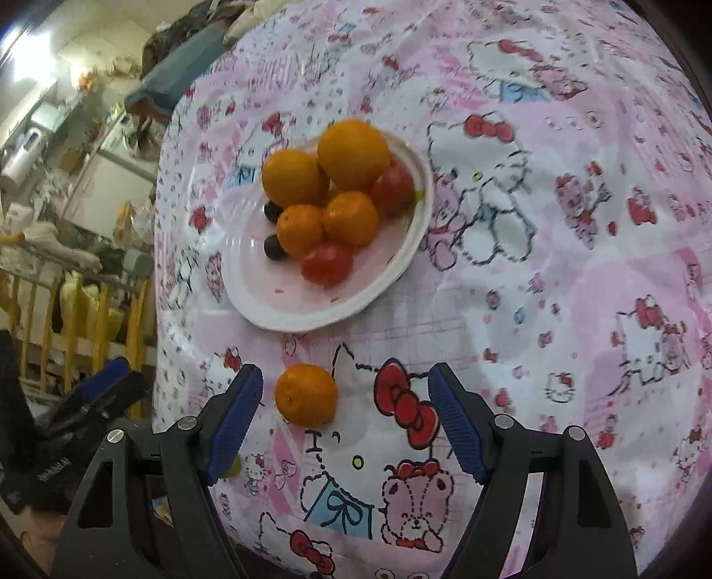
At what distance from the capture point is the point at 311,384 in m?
0.168

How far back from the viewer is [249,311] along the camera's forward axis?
20.8 centimetres

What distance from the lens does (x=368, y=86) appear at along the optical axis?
235 mm

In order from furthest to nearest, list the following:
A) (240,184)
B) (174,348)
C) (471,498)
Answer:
(240,184) → (174,348) → (471,498)

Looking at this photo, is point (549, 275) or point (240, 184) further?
point (240, 184)

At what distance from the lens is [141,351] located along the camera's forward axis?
114.3 centimetres

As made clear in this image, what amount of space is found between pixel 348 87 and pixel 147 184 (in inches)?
104.71

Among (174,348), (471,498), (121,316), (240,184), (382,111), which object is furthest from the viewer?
(121,316)

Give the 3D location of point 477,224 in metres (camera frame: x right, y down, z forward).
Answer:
(0.086, -0.047, 0.160)

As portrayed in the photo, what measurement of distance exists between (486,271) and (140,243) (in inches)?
84.67

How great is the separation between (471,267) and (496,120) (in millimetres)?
129

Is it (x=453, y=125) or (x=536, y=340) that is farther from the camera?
(x=453, y=125)

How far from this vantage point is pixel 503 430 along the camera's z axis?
0.067 m

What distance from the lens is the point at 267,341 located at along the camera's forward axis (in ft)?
0.732

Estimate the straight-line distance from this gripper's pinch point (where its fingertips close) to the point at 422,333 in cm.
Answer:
5.8

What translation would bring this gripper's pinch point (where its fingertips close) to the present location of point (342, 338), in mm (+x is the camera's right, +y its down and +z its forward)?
(-3, -7, 63)

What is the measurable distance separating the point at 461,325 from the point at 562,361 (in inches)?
2.58

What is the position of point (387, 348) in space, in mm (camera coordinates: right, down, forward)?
(27, 33, 172)

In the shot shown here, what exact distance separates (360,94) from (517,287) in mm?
251

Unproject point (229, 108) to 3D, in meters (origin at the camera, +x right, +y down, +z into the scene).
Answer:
(-0.201, -0.327, 0.364)

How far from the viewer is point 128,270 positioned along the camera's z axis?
4.836 ft

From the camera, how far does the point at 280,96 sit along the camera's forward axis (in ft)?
1.102

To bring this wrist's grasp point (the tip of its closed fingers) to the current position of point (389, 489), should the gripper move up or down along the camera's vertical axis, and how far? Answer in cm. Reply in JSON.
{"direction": "down", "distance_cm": 8.2}

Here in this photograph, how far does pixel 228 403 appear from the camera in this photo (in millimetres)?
85

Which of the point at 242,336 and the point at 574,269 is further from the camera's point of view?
the point at 242,336

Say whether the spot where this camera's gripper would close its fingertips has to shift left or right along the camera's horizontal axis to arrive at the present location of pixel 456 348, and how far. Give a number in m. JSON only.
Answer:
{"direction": "right", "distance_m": 0.063}

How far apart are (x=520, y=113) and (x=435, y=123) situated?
0.251ft
